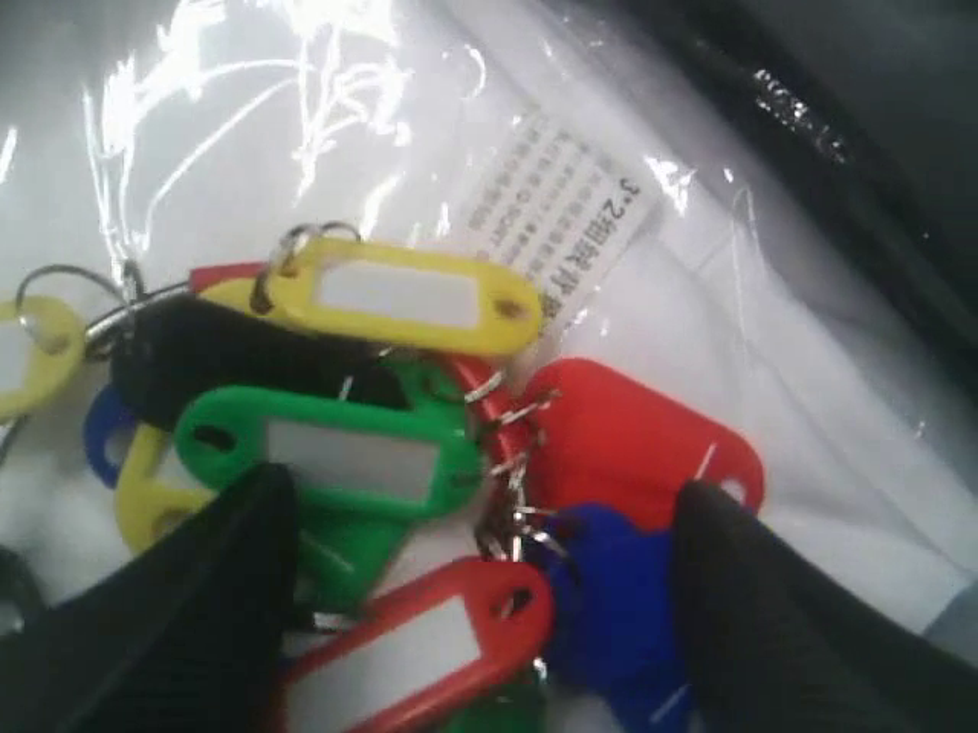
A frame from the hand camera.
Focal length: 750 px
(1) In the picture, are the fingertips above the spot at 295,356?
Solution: no
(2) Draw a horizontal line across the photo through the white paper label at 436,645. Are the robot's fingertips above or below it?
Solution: above
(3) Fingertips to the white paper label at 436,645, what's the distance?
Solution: 2.0 centimeters
